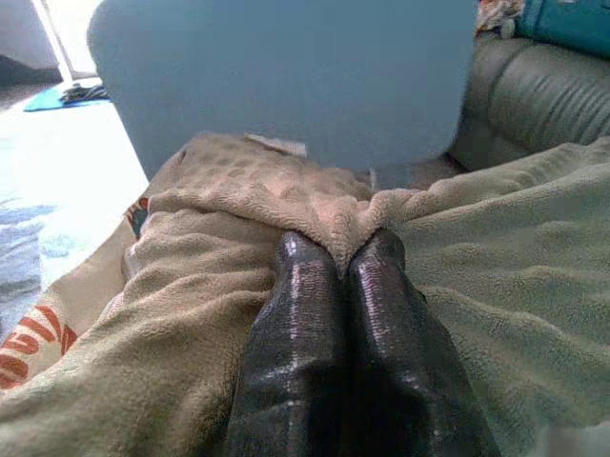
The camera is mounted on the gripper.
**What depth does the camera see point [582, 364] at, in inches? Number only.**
3.3

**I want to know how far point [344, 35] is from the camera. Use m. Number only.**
0.361

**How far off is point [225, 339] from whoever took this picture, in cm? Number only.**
8.1

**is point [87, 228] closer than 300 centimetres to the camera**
yes

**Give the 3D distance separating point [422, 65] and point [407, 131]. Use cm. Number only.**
6.9

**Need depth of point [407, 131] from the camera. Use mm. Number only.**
429

